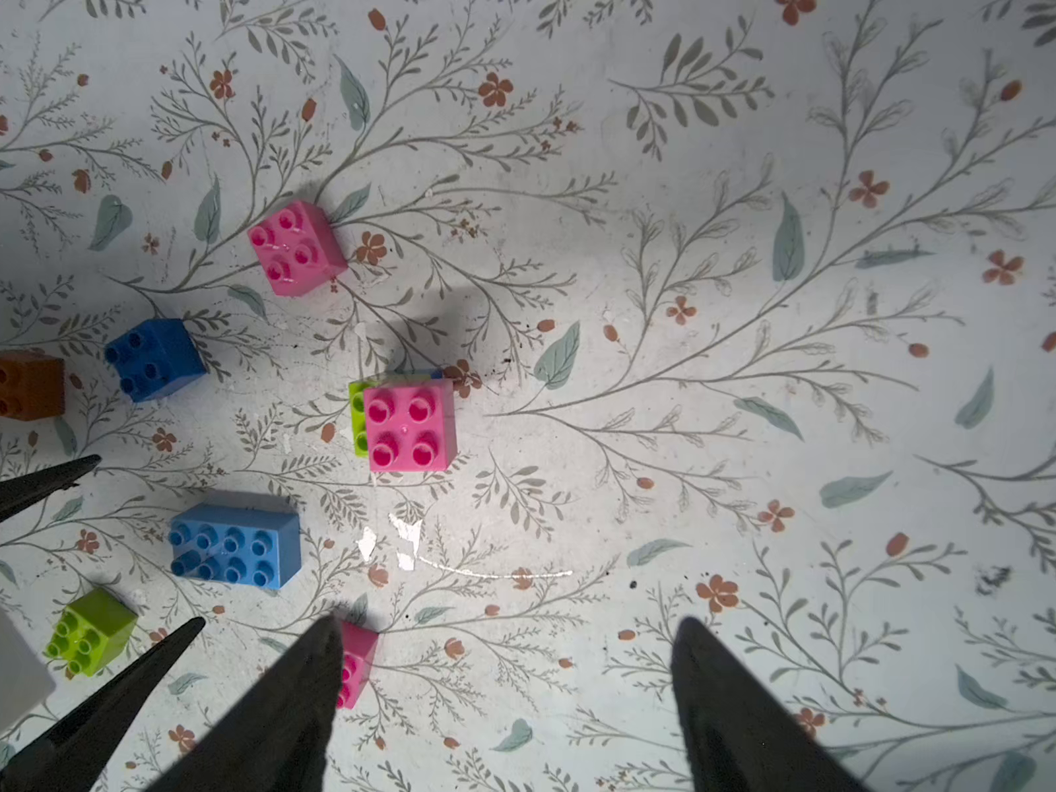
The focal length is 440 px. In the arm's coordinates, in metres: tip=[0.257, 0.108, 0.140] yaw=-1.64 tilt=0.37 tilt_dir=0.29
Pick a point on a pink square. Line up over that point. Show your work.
Pink square: at (356, 639)
Going straight down, the gripper lands at: (550, 462)
Offset right in the picture: about -0.106 m
Offset up in the picture: about -0.097 m
Picture right, in the arm's axes = (cos(yaw), sin(yaw)) = (cos(-1.64), sin(-1.64)) = (-0.069, -0.998)
Picture up, in the arm's axes = (-sin(yaw), cos(yaw)) = (0.998, -0.069)
Move = offset right * picture right + offset up * picture up = -0.106 * (-0.069, -0.998) + (-0.097) * (0.998, -0.069) = (-0.089, 0.112) m
Goal = tip + move = (0.257, 0.108) + (-0.089, 0.112) = (0.168, 0.220) m
Distance to move = sqrt((-0.089)^2 + 0.112^2) = 0.143 m
Lined up before the move (within 0.02 m)? 0.143 >= 0.02, so no
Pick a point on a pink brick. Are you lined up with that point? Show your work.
Pink brick: at (295, 245)
Going straight down, the gripper lands at: (550, 462)
Offset right in the picture: about -0.117 m
Offset up in the picture: about 0.098 m
Picture right, in the arm's axes = (cos(yaw), sin(yaw)) = (cos(-1.64), sin(-1.64)) = (-0.069, -0.998)
Picture up, in the arm's axes = (-sin(yaw), cos(yaw)) = (0.998, -0.069)
Move = offset right * picture right + offset up * picture up = -0.117 * (-0.069, -0.998) + 0.098 * (0.998, -0.069) = (0.106, 0.110) m
Goal = tip + move = (0.257, 0.108) + (0.106, 0.110) = (0.363, 0.218) m
Distance to move = sqrt(0.106^2 + 0.110^2) = 0.153 m
Lined up (within 0.02 m)? 0.153 >= 0.02, so no
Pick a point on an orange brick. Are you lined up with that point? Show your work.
Orange brick: at (18, 377)
Going straight down, the gripper lands at: (550, 462)
Offset right in the picture: about -0.288 m
Offset up in the picture: about 0.038 m
Picture right, in the arm's axes = (cos(yaw), sin(yaw)) = (cos(-1.64), sin(-1.64)) = (-0.069, -0.998)
Picture up, in the arm's axes = (-sin(yaw), cos(yaw)) = (0.998, -0.069)
Move = offset right * picture right + offset up * picture up = -0.288 * (-0.069, -0.998) + 0.038 * (0.998, -0.069) = (0.058, 0.285) m
Goal = tip + move = (0.257, 0.108) + (0.058, 0.285) = (0.315, 0.393) m
Distance to move = sqrt(0.058^2 + 0.285^2) = 0.291 m
Lined up (within 0.02 m)? 0.291 >= 0.02, so no
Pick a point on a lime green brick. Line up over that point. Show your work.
Lime green brick: at (97, 622)
Going straight down, the gripper lands at: (550, 462)
Offset right in the picture: about -0.264 m
Offset up in the picture: about -0.097 m
Picture right, in the arm's axes = (cos(yaw), sin(yaw)) = (cos(-1.64), sin(-1.64)) = (-0.069, -0.998)
Picture up, in the arm's axes = (-sin(yaw), cos(yaw)) = (0.998, -0.069)
Move = offset right * picture right + offset up * picture up = -0.264 * (-0.069, -0.998) + (-0.097) * (0.998, -0.069) = (-0.079, 0.270) m
Goal = tip + move = (0.257, 0.108) + (-0.079, 0.270) = (0.178, 0.378) m
Distance to move = sqrt((-0.079)^2 + 0.270^2) = 0.281 m
Lined up before the move (within 0.02 m)? 0.281 >= 0.02, so no
